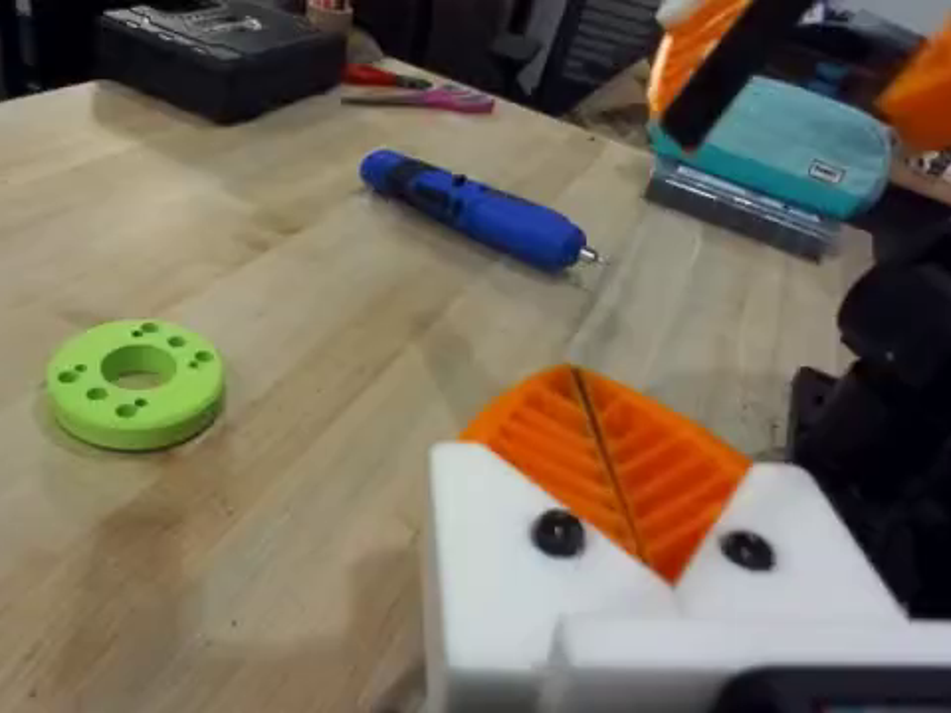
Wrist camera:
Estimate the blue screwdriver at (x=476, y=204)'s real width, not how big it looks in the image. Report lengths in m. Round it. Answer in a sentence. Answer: Width-wise, the blue screwdriver at (x=476, y=204) comes in at 0.05 m.
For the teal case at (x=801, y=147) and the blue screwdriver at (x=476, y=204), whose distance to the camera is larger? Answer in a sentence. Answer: From the camera's viewpoint, the farther of the teal case at (x=801, y=147) and the blue screwdriver at (x=476, y=204) is the teal case.
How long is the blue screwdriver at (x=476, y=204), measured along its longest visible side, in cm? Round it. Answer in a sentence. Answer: Judging from the image, the blue screwdriver at (x=476, y=204) is about 22 cm long.
